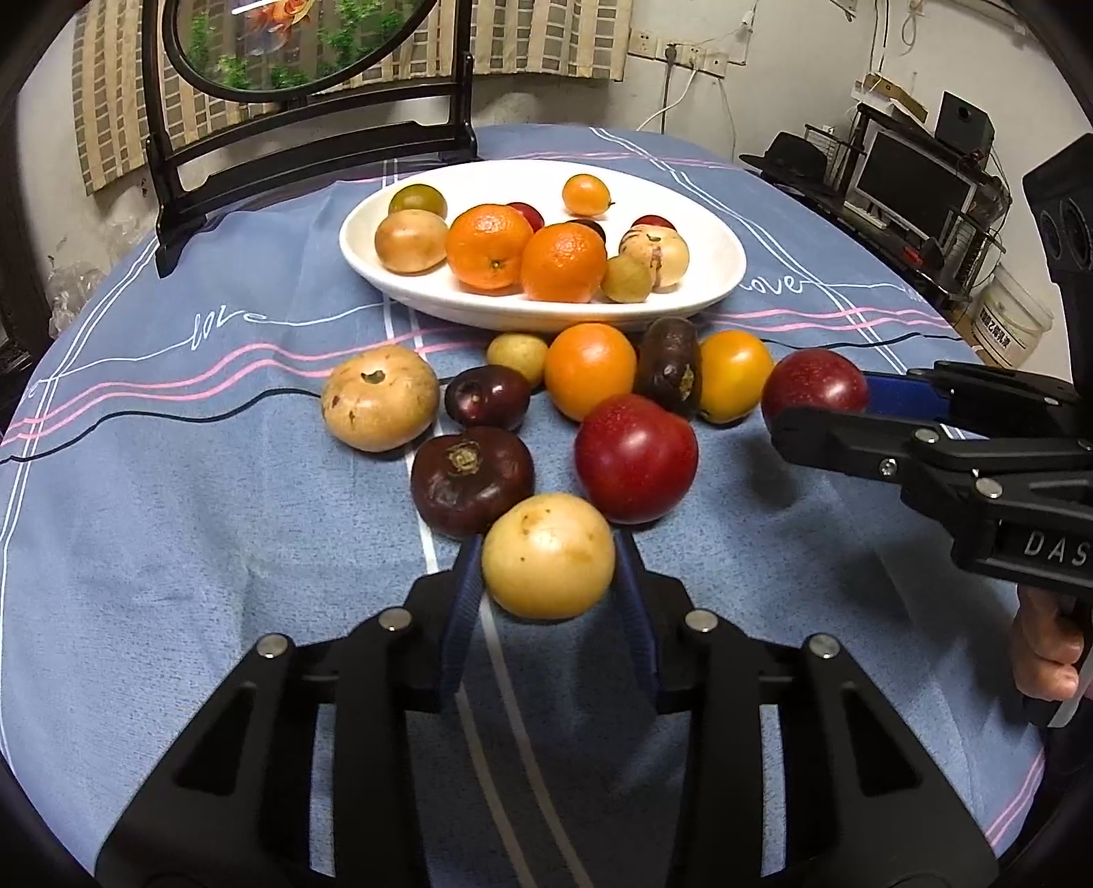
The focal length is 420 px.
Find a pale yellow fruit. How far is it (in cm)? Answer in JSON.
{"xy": [548, 566], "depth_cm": 10.0}
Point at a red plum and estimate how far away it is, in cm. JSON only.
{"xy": [813, 387], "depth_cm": 10.8}
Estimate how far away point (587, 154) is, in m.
0.42
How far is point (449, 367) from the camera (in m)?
0.18
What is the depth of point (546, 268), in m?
0.17
